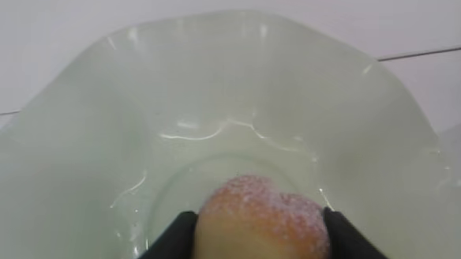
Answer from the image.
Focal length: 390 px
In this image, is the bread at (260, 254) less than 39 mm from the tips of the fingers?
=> yes
